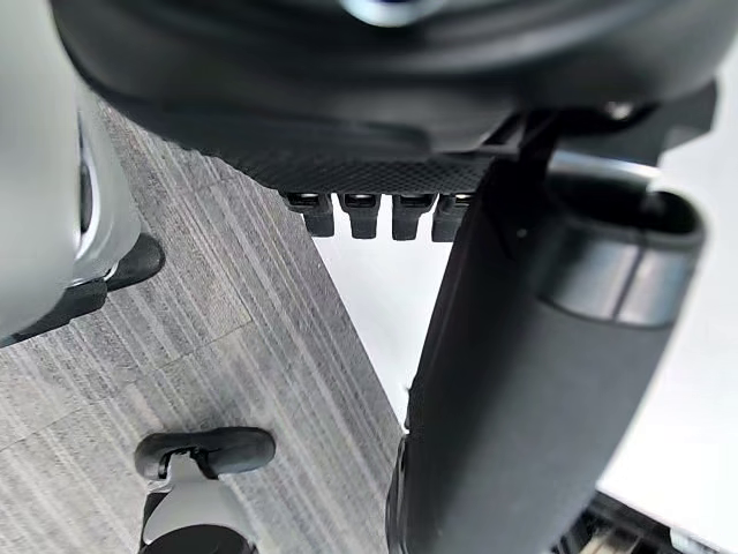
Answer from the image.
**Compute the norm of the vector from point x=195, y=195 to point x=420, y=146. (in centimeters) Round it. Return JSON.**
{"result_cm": 56}

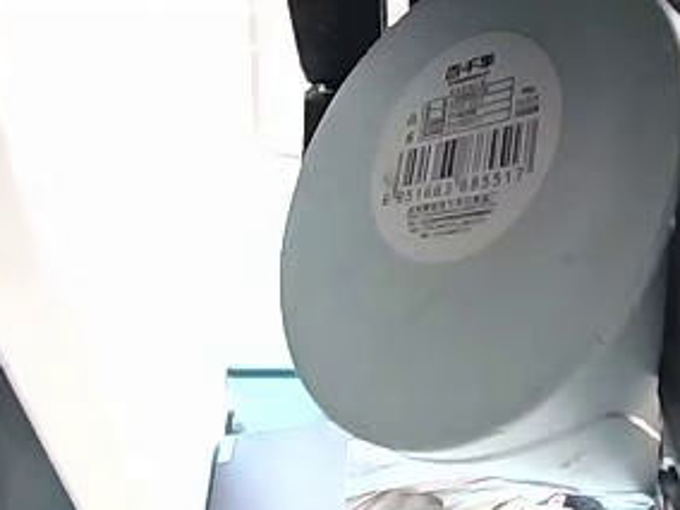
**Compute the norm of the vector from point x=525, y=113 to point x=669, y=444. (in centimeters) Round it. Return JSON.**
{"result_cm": 4}

